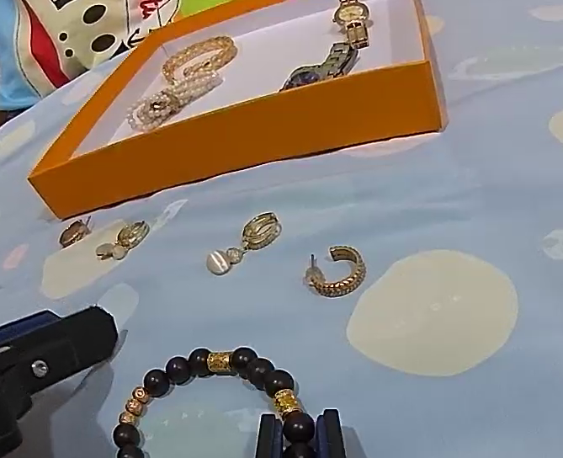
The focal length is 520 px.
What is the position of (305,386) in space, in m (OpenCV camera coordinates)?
(0.007, 0.043, 0.137)

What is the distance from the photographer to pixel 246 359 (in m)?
0.146

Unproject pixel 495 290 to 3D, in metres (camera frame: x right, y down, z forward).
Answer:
(0.060, 0.016, 0.137)

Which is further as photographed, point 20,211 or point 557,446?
point 20,211

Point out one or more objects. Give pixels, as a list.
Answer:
- dark beaded bracelet (162, 382)

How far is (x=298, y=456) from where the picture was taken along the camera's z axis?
11.3 cm

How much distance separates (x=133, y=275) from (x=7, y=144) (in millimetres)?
331

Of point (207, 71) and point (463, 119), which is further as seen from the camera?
point (207, 71)

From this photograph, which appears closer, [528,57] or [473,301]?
[473,301]

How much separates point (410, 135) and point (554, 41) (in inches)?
4.23

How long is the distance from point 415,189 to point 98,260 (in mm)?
141

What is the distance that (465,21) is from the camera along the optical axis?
10.97 inches

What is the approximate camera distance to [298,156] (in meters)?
0.226

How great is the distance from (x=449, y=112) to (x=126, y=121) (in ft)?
0.723

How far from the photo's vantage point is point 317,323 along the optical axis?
0.501ft

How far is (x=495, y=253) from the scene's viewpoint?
0.146 m

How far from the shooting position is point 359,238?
173 millimetres

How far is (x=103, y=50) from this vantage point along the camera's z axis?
1.737 ft
